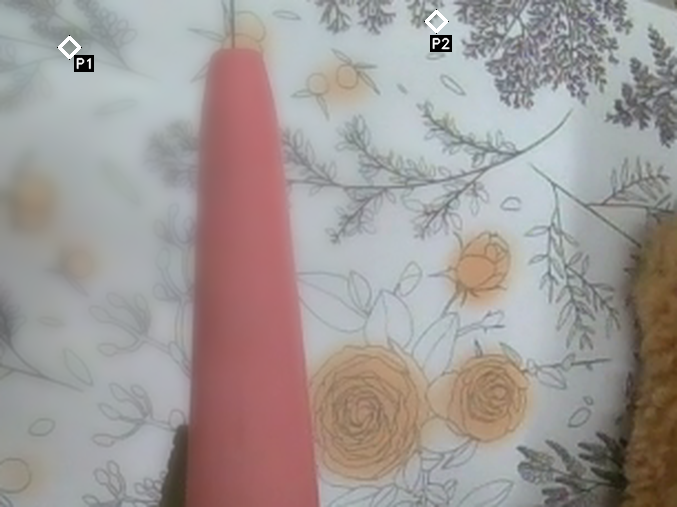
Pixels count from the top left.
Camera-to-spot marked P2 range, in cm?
25.7 centimeters.
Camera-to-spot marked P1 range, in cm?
21.2 centimeters.
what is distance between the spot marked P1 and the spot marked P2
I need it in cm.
10.4 centimeters.
